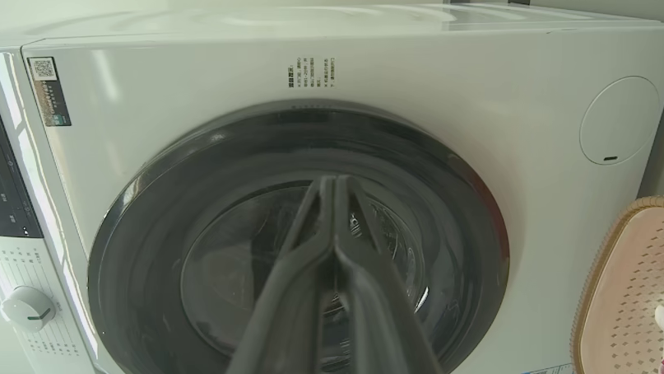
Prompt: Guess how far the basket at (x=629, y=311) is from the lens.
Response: approximately 46.7cm

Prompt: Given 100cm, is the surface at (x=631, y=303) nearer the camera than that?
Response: yes

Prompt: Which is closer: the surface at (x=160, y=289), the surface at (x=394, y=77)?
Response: the surface at (x=394, y=77)

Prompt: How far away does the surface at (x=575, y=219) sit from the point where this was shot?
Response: approximately 51.0cm

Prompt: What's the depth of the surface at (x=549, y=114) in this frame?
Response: approximately 44.6cm

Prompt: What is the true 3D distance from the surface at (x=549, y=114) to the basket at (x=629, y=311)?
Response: approximately 26.0cm

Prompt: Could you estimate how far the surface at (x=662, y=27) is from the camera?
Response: approximately 41.8cm

